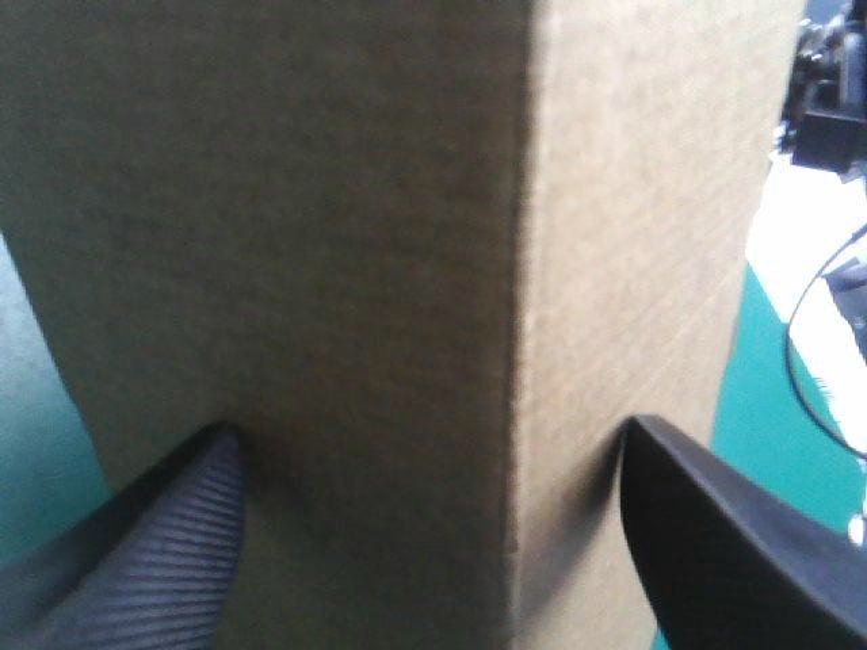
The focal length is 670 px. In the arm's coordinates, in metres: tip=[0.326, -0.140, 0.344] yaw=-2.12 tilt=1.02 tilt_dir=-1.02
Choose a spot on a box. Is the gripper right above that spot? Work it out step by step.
Box: at (408, 203)
Spot straight below the gripper: (436, 467)
Offset right in the image ≈ -0.035 m
Offset up in the image ≈ 0.017 m
Image right, in the arm's axes = (cos(yaw), sin(yaw)) = (cos(-2.12), sin(-2.12)) = (-0.522, -0.853)
Image up, in the arm's axes = (-sin(yaw), cos(yaw)) = (0.853, -0.522)
Move = offset right × image right + offset up × image up = -0.035 × (-0.522, -0.853) + 0.017 × (0.853, -0.522) = (0.033, 0.021) m
New position = tip + move = (0.326, -0.140) + (0.033, 0.021) = (0.359, -0.119) m
Length of the move = √(0.033² + 0.021²) = 0.039 m
Lined up (within 0.02 m)? 0.039 ≥ 0.02, so no
